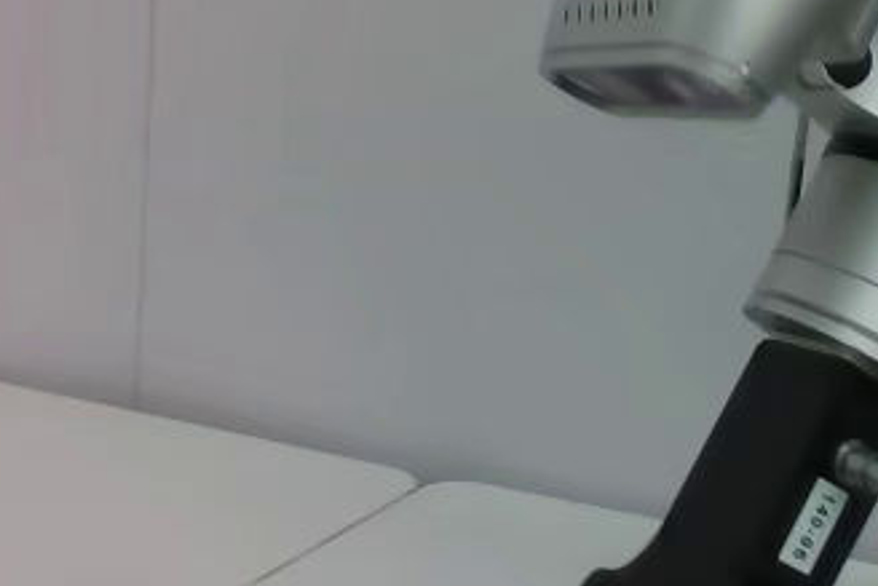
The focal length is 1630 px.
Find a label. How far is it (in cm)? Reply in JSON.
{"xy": [828, 501], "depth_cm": 42.8}
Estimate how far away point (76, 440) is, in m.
0.909
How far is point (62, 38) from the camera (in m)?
0.950
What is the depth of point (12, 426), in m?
0.917
